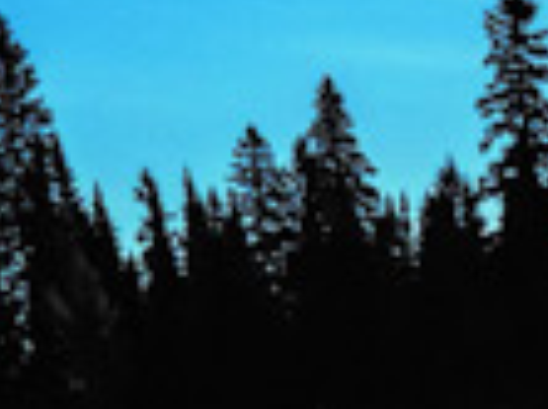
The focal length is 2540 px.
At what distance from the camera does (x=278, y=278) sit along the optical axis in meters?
58.7

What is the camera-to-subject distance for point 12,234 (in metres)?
61.1

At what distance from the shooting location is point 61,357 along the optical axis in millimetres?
56005

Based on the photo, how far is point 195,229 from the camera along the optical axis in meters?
55.6

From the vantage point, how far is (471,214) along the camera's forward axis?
52.7m

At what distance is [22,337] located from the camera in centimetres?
5718

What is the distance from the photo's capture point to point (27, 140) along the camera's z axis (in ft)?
207
